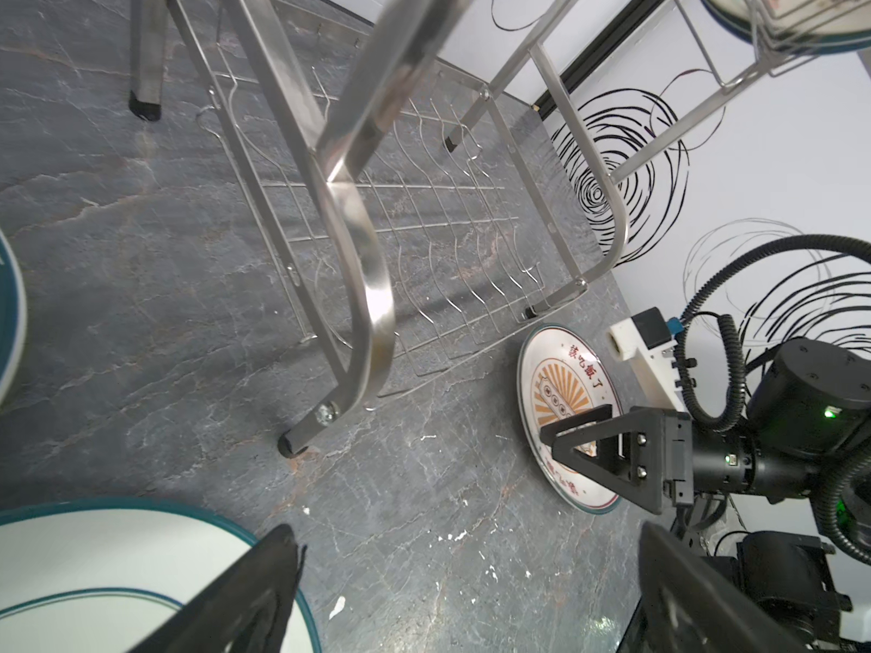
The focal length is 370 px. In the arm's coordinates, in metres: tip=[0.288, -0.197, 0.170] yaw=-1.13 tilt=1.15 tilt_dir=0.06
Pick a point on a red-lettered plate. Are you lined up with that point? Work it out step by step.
Red-lettered plate: at (562, 377)
Going straight down, the gripper lands at: (275, 556)
Offset right in the picture ≈ 0.280 m
Offset up in the picture ≈ 0.177 m
Picture right, in the arm's axes = (cos(yaw), sin(yaw)) = (cos(-1.13), sin(-1.13)) = (0.427, -0.904)
Picture up, in the arm's axes = (-sin(yaw), cos(yaw)) = (0.904, 0.427)
Move = offset right × picture right + offset up × picture up = 0.280 × (0.427, -0.904) + 0.177 × (0.904, 0.427) = (0.280, -0.178) m
Target = tip + move = (0.288, -0.197) + (0.280, -0.178) = (0.568, -0.375) m
Length of the move = √(0.280² + (-0.178)²) = 0.332 m
Lined up (within 0.02 m)? 0.332 ≥ 0.02, so no
